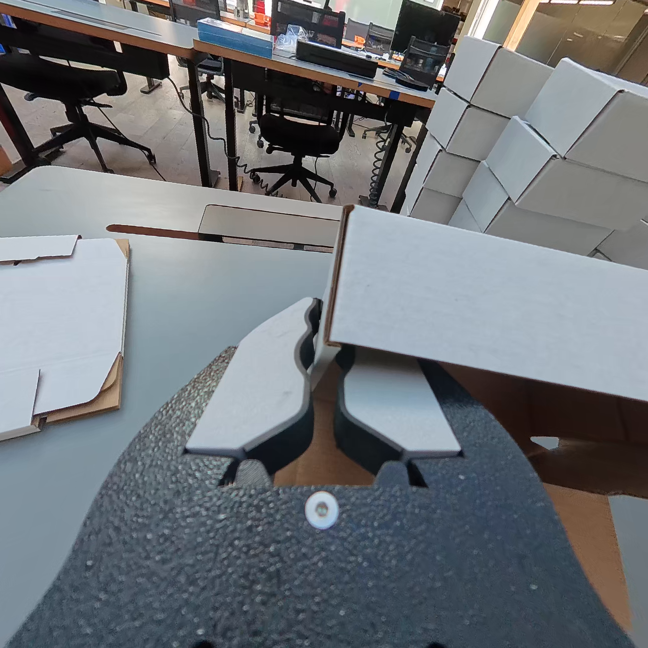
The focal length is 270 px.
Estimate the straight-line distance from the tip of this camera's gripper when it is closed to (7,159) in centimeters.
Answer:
63.0

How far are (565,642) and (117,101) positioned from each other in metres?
4.081

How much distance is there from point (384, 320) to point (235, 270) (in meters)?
0.344

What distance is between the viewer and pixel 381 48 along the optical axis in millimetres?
3921

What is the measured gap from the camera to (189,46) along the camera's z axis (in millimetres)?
1164

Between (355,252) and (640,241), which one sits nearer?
(355,252)

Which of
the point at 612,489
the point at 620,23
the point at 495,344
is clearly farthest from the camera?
the point at 620,23

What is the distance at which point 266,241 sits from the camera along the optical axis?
0.447 m

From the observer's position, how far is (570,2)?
15.651 ft

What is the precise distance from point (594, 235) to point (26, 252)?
68.3 centimetres

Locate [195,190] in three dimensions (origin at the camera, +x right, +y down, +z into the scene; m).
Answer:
(-0.237, -0.248, 0.504)

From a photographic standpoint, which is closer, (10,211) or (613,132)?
(613,132)

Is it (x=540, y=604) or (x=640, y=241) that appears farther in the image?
(x=640, y=241)

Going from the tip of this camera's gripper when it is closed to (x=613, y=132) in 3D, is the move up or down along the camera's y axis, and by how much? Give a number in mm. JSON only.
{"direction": "up", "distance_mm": 159}

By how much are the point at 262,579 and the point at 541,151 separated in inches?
15.67

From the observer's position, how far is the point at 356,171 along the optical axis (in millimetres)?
2773

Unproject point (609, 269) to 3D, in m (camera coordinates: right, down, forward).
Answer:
(0.096, -0.018, 0.091)

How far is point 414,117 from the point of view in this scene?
1481mm

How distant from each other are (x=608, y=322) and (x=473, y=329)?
0.044m

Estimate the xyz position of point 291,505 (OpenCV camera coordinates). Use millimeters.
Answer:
(-6, 33, 50)

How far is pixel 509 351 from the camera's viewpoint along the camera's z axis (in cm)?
7.7

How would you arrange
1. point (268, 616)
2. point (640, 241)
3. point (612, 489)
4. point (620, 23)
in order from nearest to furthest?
point (268, 616)
point (612, 489)
point (640, 241)
point (620, 23)

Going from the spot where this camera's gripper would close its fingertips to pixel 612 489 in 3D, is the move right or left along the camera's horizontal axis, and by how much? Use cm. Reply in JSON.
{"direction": "right", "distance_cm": 15.6}

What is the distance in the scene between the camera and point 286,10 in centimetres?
162.5

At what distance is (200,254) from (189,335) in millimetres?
147

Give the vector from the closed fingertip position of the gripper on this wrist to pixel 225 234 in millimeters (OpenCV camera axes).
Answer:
(-157, -132, 290)

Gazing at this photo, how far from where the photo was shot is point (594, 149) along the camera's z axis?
0.832 feet
